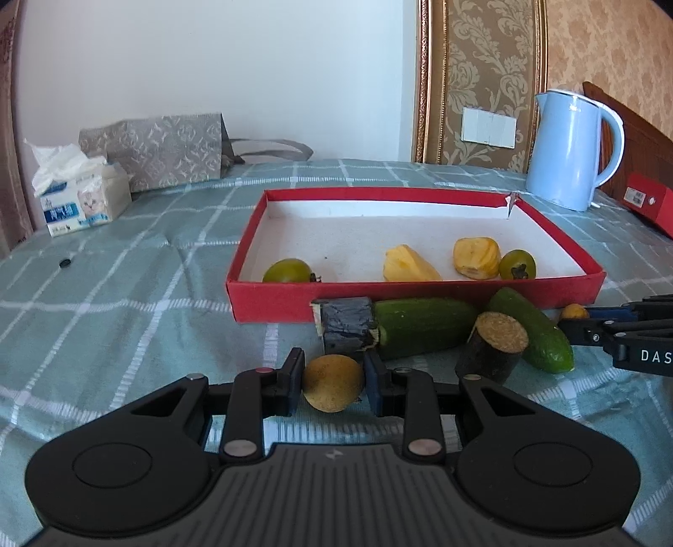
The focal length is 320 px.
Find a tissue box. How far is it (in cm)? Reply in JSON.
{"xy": [92, 200], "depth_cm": 33.8}
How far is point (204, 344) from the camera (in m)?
0.185
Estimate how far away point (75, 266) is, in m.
0.264
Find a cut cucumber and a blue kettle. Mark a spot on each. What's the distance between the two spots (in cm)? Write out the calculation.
Cut cucumber: pixel (412, 325), depth ~ 16.5 cm
Blue kettle: pixel (566, 150), depth ~ 43.7 cm
Difference in the image plane ~ 48.2 cm
Depth difference = 43.7 - 16.5 = 27.2 cm
Straight-line distance = sqrt(difference in the image plane**2 + depth difference**2) = sqrt(48.2**2 + 27.2**2) = 55.3 cm
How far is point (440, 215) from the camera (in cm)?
35.9
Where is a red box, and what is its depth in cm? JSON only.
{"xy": [342, 230], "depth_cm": 32.2}
